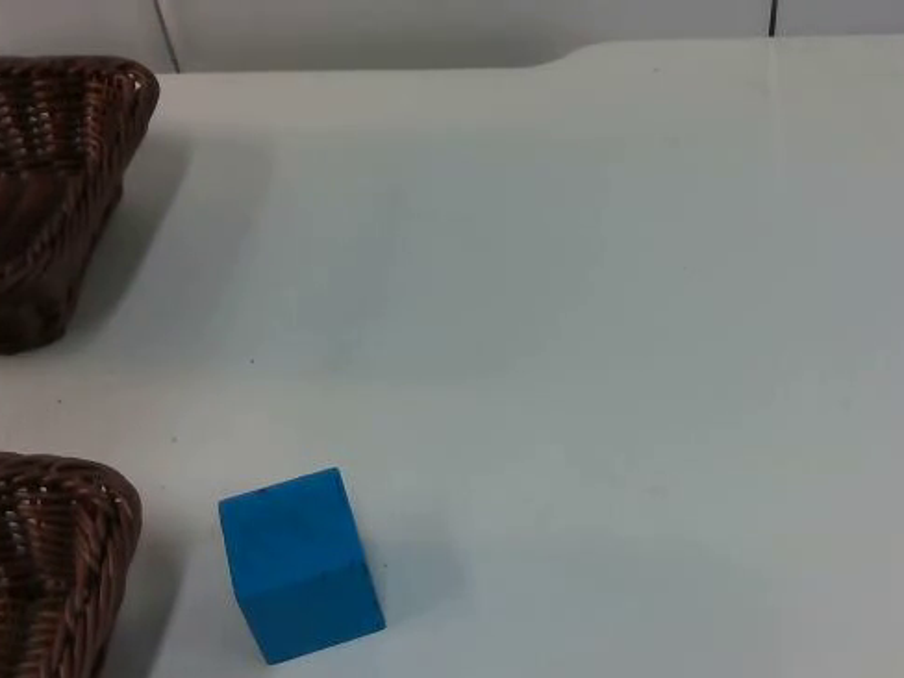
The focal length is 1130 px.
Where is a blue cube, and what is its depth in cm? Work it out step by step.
Pixel: (299, 565)
Edge pixels: (273, 485), (322, 648)
Size in pixels = sqrt((322 - 273)**2 + (648 - 485)**2) = 170 px
True size ~ 6.7 cm
Distance from the camera = focal length * true size / size in pixels = 1130 * 6.7 / 170 = 44.5 cm
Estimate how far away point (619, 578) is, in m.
0.459
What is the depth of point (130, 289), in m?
0.600
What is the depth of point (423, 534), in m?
0.482
